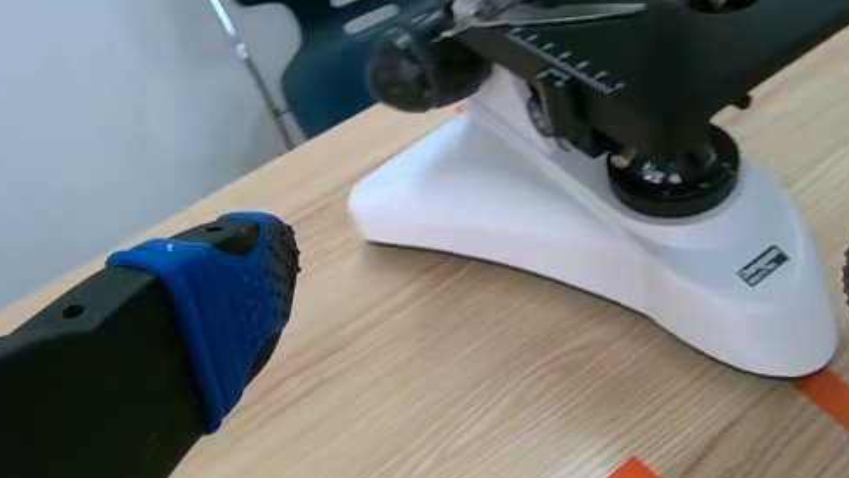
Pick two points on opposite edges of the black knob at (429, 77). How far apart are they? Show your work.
Physical size ≈ 4.8 cm
Edges: (389, 30), (451, 104)
Apparent size = √((451 − 389)² + (104 − 30)²) = 97 px
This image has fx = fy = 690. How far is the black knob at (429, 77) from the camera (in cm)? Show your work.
Depth = focal length × physical size / apparent size = 690 × 4.8 / 97 = 34.1 cm
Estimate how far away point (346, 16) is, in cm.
130.2
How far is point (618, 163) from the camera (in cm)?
34.0
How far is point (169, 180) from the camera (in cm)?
123.1
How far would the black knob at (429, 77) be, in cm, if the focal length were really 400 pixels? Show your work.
Depth = focal length × physical size / apparent size = 400 × 4.8 / 97 = 19.8 cm
